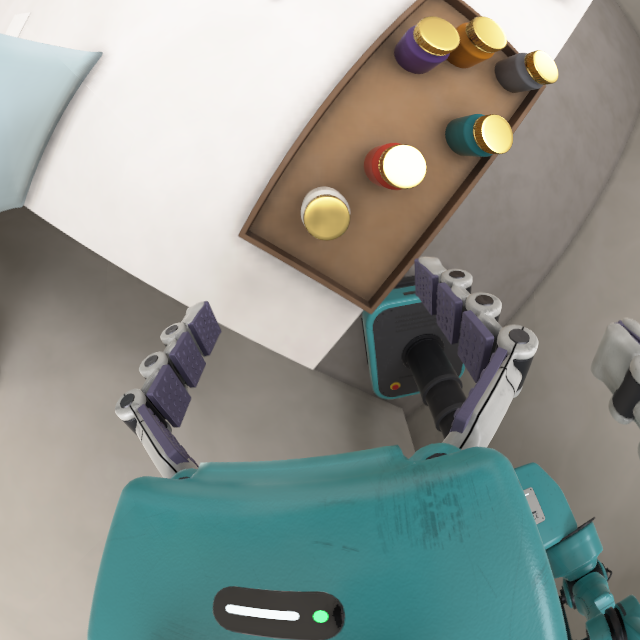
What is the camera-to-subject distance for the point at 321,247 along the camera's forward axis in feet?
1.209

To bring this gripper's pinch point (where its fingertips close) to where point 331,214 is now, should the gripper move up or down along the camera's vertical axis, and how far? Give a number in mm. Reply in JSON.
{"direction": "up", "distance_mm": 93}

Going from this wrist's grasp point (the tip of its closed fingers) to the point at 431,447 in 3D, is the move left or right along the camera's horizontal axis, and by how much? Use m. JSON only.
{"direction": "right", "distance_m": 0.030}

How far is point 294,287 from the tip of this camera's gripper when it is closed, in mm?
262

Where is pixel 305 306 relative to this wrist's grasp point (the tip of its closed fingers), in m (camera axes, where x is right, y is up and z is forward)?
(-0.018, 0.008, 0.274)

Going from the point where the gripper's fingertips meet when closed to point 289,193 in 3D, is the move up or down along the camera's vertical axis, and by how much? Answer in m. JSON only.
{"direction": "up", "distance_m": 0.151}

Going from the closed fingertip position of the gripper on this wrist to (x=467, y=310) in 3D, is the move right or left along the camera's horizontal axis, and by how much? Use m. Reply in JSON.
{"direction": "right", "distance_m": 0.063}

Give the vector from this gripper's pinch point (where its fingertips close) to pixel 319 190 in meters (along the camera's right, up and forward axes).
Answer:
(0.004, 0.129, 0.129)

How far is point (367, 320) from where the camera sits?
1043 mm

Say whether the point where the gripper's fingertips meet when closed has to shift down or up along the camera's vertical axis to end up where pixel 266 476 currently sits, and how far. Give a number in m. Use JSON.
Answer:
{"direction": "down", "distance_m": 0.043}

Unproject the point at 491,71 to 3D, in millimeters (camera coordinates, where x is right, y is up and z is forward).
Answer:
(245, 356, 218)

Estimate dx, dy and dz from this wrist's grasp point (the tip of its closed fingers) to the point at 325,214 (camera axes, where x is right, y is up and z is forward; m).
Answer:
(0.010, 0.093, 0.112)

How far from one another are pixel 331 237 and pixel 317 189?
0.228 ft

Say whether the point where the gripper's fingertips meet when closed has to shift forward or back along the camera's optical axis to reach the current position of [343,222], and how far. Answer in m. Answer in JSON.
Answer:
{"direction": "forward", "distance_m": 0.117}

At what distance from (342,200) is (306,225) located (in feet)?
0.173

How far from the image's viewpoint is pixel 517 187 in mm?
948

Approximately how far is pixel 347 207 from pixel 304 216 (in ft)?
0.146

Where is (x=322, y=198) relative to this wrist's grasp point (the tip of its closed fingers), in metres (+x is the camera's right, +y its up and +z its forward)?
(0.007, 0.107, 0.104)

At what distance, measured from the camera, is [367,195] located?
33.1 centimetres

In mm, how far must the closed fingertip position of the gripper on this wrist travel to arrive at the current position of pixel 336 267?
245
